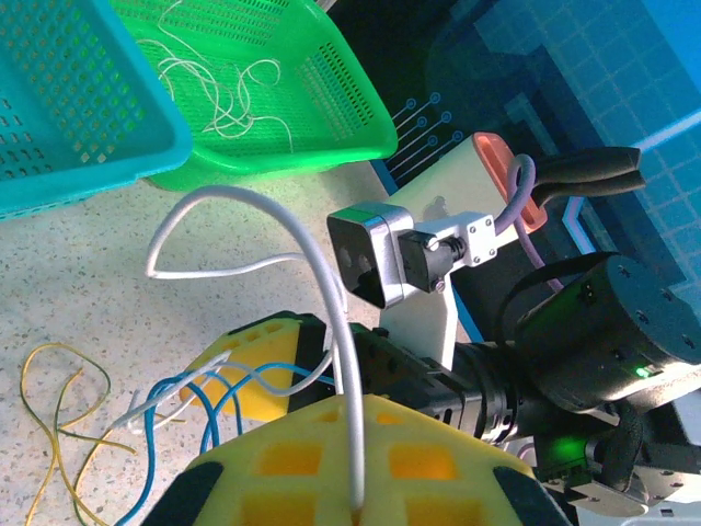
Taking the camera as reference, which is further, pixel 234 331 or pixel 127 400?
pixel 127 400

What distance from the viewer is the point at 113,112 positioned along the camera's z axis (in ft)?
1.023

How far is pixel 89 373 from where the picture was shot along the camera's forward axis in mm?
291

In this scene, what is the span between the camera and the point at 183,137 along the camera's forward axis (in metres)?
0.299

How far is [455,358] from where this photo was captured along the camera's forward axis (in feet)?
0.672

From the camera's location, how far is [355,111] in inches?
24.08

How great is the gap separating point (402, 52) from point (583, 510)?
675 mm

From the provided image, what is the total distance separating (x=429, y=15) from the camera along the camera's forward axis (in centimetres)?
66.5

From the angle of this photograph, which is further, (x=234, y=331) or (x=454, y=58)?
(x=454, y=58)

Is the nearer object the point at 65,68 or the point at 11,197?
the point at 11,197

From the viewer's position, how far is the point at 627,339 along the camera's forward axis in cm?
16.5

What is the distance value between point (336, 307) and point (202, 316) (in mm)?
332

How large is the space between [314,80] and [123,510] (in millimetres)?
570

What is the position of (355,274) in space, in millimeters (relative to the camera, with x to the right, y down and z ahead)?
(2, 6, 194)

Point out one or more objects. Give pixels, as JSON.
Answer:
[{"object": "white cable", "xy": [296, 236]}]

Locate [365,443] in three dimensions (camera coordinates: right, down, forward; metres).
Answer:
(0.002, 0.030, 0.070)

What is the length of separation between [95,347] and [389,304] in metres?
0.234

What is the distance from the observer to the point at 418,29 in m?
0.680
